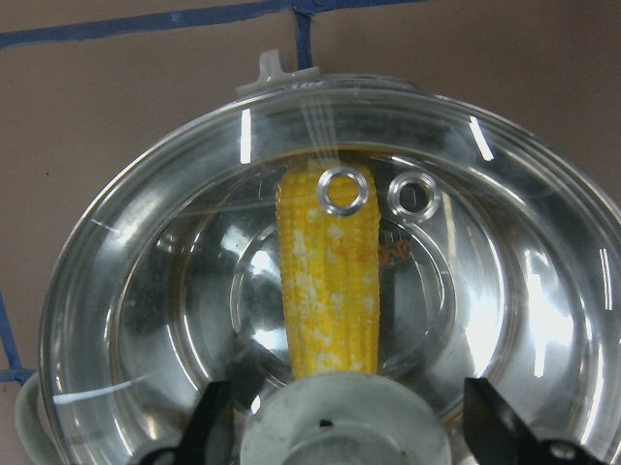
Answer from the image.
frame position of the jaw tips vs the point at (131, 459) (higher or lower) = Higher.
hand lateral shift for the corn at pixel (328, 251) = Left by 0.5 cm.
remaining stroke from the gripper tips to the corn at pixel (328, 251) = 5.0 cm.
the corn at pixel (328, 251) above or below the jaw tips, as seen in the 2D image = Above.
